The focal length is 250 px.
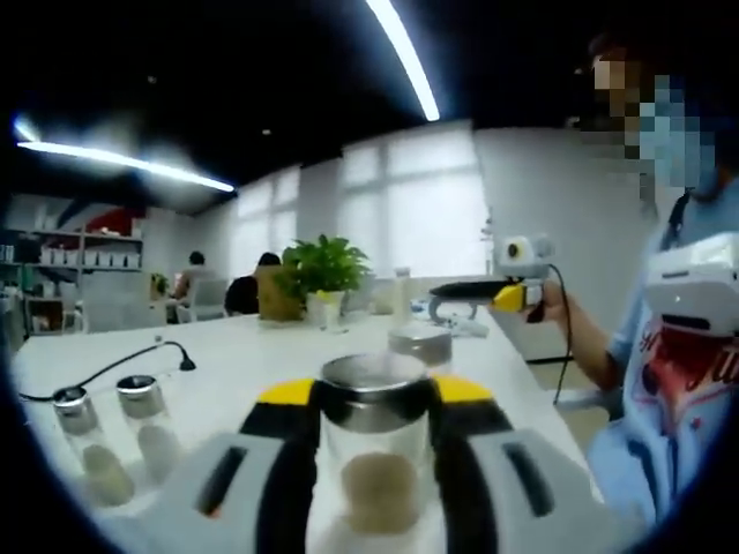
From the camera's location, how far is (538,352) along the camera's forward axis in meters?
2.012

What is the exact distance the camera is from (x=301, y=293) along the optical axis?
3.141 ft

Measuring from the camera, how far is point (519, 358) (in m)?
0.405

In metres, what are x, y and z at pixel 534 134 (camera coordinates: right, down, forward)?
(1.814, -1.601, 1.978)

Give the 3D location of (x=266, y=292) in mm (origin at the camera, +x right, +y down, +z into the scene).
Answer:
(-508, 86, 1032)

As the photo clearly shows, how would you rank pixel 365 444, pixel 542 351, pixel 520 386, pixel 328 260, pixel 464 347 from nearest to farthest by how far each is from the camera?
pixel 365 444 < pixel 520 386 < pixel 464 347 < pixel 328 260 < pixel 542 351

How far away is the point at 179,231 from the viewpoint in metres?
3.764

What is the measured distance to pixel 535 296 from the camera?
12.13 inches

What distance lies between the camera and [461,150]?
7.672 ft

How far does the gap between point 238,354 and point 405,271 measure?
0.790 metres

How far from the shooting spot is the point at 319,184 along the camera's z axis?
304.4cm

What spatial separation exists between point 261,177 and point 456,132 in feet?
10.280

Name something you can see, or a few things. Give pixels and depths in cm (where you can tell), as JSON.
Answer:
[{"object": "white table", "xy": [243, 346], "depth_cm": 56.6}, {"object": "person", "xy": [681, 346]}, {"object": "potted plant", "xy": [323, 274], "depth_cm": 94.9}, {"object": "lid", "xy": [422, 343], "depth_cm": 18.2}, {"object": "black cable", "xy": [187, 365]}, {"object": "clear glass seasoning bottle", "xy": [372, 473]}]

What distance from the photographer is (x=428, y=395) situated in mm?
101

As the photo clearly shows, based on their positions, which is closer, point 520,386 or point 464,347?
point 520,386

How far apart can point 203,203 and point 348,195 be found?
3674 millimetres

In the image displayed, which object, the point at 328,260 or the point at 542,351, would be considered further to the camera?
the point at 542,351

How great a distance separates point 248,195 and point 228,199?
0.720 meters
